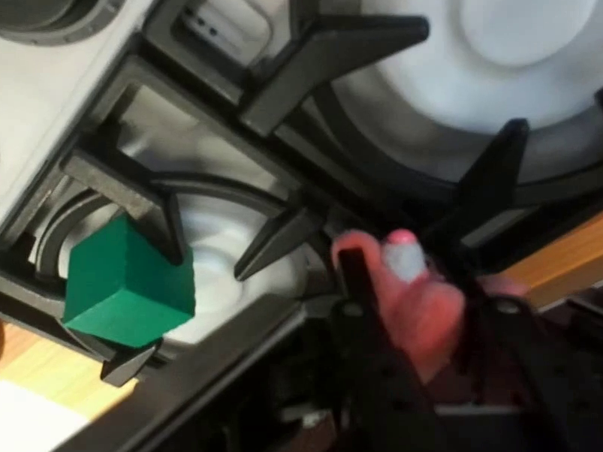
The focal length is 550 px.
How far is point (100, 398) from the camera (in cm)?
30.5
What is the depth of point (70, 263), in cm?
18.7
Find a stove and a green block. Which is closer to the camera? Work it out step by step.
Stove: at (450, 98), depth: about 14.7 cm
Green block: at (129, 301), depth: about 16.8 cm
Compare the depths: 14.7 < 16.8
Answer: stove
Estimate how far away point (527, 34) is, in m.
0.133
